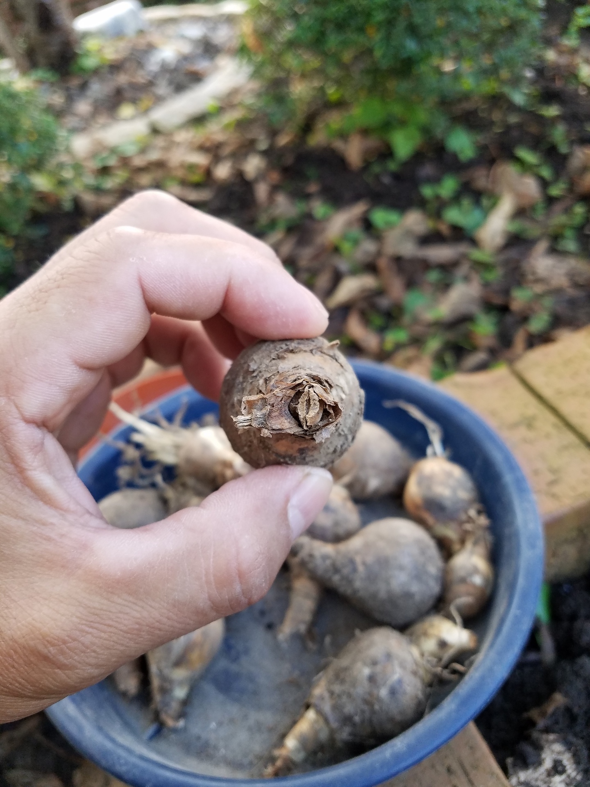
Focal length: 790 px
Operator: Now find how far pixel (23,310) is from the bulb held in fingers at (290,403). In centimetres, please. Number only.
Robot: 6.6
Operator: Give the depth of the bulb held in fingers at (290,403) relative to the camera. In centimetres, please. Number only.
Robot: 17.3
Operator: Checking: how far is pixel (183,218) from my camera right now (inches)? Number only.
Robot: 8.9
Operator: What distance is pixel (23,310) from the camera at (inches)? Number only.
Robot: 7.2
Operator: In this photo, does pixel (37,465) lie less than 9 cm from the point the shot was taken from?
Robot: Nope.
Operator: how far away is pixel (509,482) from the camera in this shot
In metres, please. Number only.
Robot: 0.224
